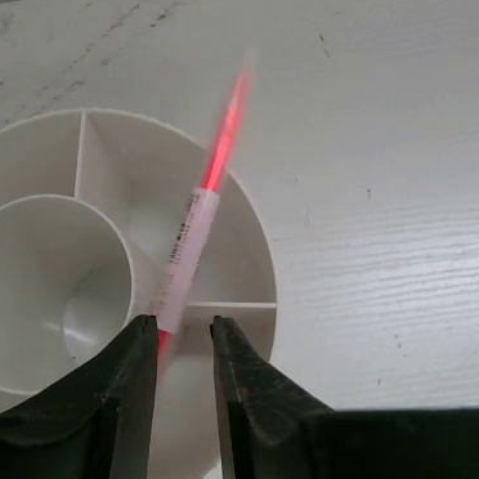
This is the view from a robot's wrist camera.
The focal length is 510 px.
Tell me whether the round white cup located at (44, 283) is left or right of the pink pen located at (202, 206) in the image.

left

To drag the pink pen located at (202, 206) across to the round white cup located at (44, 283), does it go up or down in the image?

down

